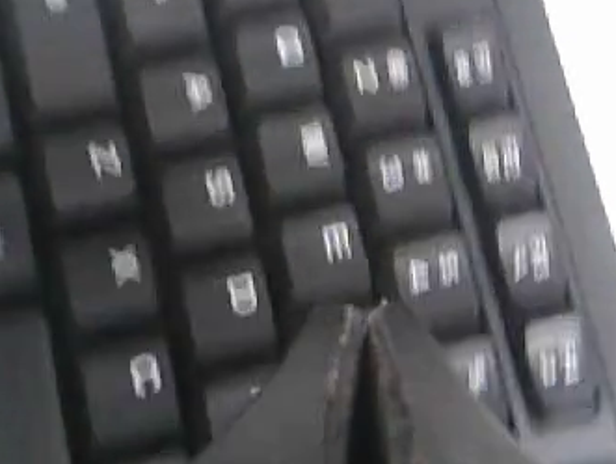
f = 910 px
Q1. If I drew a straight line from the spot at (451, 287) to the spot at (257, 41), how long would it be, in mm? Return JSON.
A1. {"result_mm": 59}

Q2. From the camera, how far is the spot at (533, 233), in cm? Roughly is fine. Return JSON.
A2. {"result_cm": 17}

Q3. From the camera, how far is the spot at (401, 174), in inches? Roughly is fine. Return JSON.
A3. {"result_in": 7}

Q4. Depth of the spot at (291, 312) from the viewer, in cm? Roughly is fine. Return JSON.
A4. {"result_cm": 17}

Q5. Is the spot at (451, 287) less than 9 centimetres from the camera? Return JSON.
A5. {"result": false}

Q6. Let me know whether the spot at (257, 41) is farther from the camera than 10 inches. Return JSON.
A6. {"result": false}

